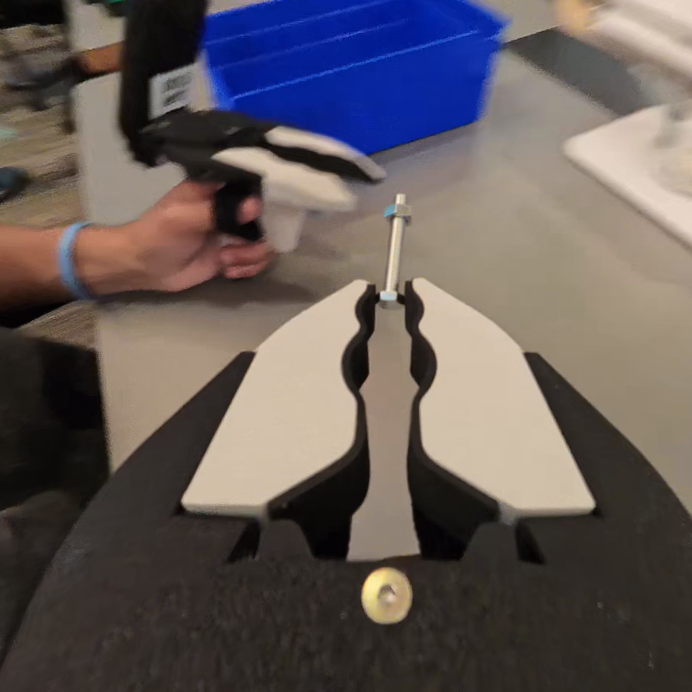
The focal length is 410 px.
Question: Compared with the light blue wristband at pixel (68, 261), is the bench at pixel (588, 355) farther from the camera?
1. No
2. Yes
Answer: 1.

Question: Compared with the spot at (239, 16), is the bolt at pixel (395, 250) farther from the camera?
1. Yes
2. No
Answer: 2.

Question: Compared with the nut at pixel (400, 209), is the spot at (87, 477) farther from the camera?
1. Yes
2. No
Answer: 1.

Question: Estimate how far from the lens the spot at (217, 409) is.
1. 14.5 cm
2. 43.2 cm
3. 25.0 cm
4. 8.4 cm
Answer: 4.

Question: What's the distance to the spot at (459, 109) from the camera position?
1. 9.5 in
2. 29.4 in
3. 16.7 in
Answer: 3.

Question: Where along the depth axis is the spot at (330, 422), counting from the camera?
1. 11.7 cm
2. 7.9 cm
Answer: 2.

